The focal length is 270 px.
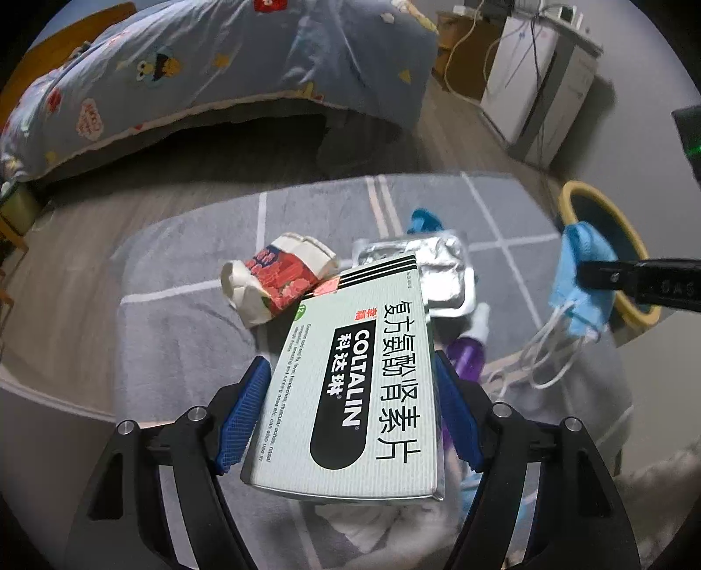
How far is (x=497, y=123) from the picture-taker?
2.696 feet

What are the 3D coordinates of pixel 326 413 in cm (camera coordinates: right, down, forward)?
(-0.8, 4.3, 8.6)

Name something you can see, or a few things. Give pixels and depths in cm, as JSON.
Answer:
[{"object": "medicine box", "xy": [355, 373], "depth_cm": 9.7}]

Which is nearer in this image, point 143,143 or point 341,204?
point 341,204

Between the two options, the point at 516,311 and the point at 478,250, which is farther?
the point at 478,250

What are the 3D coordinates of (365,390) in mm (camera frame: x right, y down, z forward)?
(5, 35, 89)

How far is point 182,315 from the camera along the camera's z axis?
7.73 inches

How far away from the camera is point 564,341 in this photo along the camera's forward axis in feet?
0.671

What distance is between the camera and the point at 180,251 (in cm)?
22.5

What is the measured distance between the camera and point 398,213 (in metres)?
0.265

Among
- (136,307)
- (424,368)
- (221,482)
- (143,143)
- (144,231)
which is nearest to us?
(424,368)

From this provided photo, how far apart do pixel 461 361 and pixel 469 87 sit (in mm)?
1563

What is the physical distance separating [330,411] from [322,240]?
0.179m

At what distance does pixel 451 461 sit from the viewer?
0.155 m

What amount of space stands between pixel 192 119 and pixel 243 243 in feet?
1.891

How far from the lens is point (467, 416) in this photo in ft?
0.234

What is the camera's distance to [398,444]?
6.9 centimetres

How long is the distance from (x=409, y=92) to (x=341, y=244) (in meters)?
0.437
